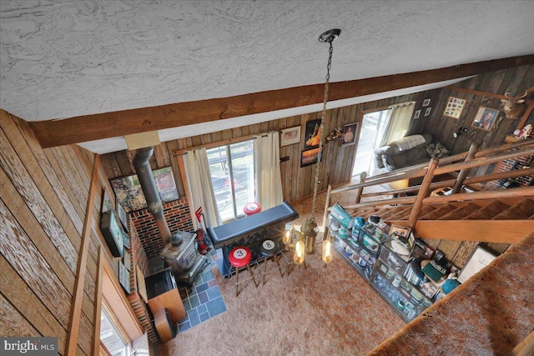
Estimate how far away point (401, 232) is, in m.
3.13
